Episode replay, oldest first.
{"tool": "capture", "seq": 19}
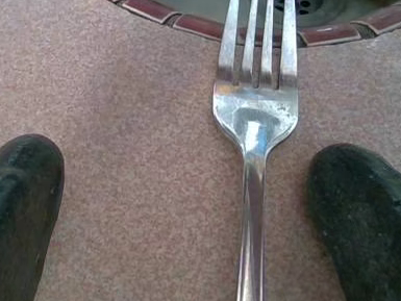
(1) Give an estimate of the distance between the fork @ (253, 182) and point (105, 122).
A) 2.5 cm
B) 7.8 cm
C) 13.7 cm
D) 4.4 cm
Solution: D
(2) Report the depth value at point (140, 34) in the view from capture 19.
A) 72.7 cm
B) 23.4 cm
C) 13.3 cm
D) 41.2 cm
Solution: C
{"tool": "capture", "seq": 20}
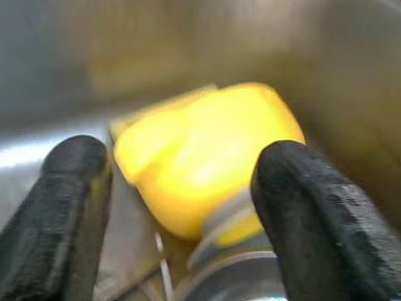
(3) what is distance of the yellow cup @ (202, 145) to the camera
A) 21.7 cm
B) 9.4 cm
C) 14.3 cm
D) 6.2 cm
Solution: A
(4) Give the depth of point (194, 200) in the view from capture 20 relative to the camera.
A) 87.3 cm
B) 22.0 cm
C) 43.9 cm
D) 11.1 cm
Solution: B
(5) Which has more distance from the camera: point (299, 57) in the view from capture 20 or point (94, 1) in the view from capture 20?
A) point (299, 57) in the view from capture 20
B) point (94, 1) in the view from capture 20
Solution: A
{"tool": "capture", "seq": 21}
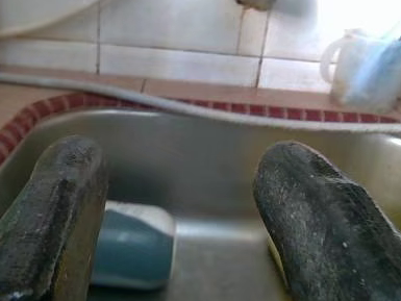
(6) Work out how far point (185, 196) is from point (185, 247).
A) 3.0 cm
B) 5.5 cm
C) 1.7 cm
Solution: B
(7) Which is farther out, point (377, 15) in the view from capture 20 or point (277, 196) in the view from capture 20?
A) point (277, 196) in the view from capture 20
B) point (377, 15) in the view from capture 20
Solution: B
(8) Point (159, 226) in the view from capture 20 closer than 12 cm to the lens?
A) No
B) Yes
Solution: A
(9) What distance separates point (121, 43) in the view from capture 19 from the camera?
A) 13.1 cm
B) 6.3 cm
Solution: A
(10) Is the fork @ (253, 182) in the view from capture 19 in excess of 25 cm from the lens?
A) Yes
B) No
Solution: B
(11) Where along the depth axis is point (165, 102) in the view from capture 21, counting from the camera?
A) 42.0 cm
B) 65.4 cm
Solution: A
